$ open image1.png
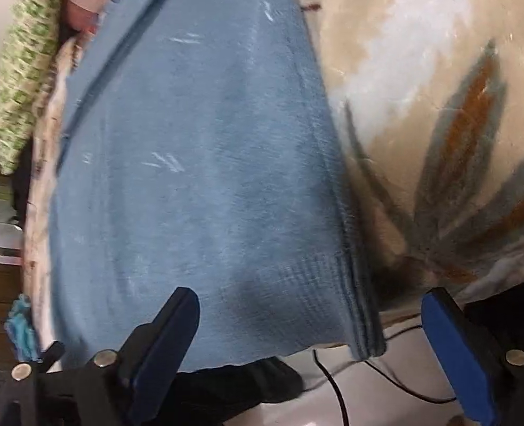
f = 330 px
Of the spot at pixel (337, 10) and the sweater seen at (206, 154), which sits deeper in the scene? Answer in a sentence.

The sweater seen at (206, 154) is farther.

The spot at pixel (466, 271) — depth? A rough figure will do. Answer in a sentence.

Its depth is about 0.11 m.

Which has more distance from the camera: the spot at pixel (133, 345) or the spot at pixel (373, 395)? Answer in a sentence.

I think the spot at pixel (373, 395).

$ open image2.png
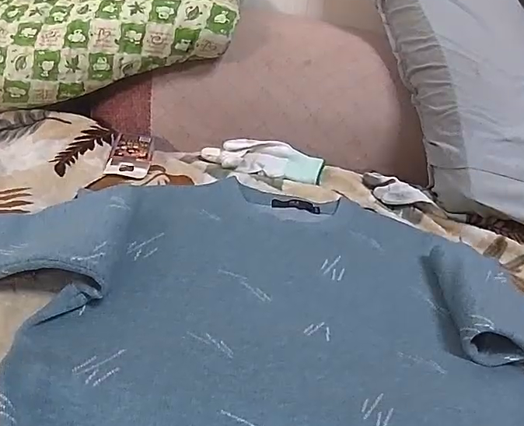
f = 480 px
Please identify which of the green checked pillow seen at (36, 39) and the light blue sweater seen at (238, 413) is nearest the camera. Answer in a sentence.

It's the light blue sweater.

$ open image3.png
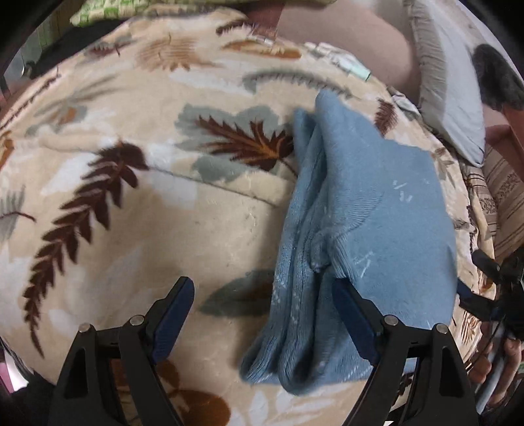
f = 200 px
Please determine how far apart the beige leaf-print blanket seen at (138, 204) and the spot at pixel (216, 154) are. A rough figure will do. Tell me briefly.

Roughly 0.08 m in a straight line.

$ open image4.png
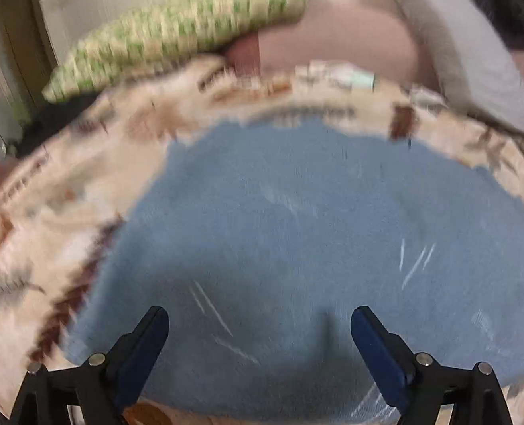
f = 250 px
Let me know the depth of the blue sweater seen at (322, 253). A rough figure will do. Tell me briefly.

Estimated at 0.18 m.

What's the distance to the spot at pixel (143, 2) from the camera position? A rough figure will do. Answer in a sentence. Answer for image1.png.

Its depth is about 0.30 m.

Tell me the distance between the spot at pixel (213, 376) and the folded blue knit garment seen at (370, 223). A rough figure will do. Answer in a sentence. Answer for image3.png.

It comes to 0.16 m.

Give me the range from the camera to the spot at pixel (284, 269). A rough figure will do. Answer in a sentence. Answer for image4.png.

It's roughly 0.17 m from the lens.

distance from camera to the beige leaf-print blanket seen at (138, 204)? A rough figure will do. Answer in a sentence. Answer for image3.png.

I'd estimate 0.14 m.

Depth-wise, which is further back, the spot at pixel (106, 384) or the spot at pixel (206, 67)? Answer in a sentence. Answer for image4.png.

That would be the spot at pixel (206, 67).

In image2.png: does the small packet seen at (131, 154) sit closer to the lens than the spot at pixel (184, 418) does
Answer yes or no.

no

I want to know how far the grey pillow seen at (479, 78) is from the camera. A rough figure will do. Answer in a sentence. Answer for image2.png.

That's 0.67 m.

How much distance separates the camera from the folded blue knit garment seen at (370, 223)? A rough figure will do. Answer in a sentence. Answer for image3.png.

The folded blue knit garment seen at (370, 223) sits about 0.12 m away.

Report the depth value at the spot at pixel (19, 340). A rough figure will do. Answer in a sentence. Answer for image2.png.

The camera is 0.34 m from the spot at pixel (19, 340).

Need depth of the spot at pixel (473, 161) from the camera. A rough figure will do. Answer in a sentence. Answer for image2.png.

The camera is 0.63 m from the spot at pixel (473, 161).

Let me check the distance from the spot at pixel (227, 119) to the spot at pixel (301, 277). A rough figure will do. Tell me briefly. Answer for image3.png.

Estimated: 0.17 m.

